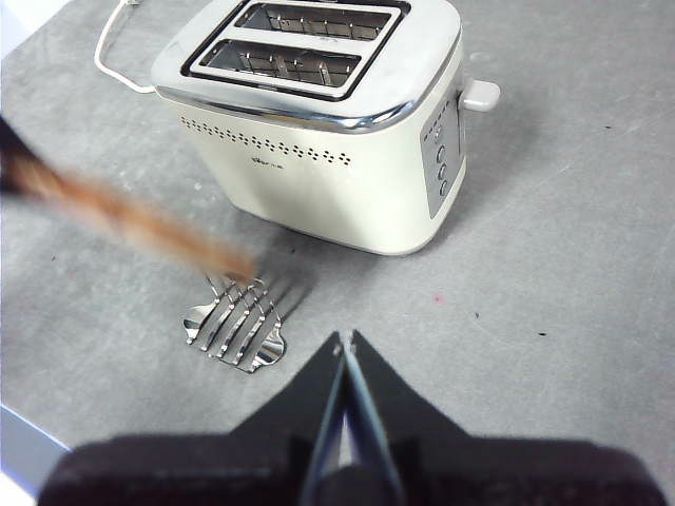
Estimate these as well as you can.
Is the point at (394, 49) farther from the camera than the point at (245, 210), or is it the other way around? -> the point at (245, 210)
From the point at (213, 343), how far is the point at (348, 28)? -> 30.3 centimeters
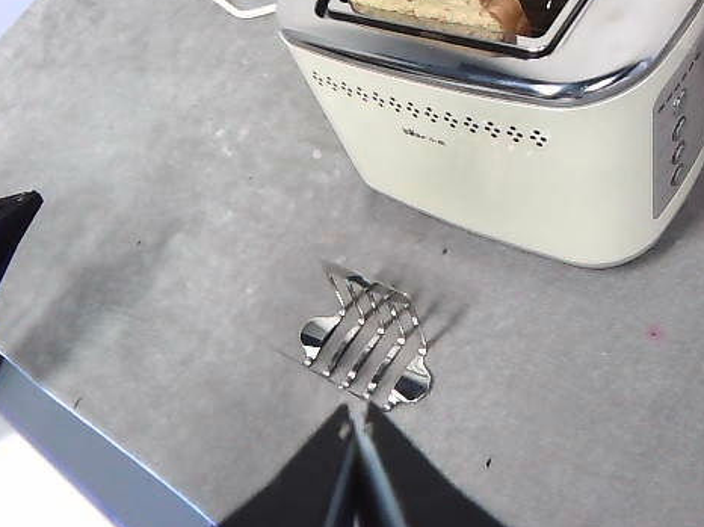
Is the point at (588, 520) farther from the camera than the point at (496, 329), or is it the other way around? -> the point at (496, 329)
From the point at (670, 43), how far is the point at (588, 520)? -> 25.9 centimeters
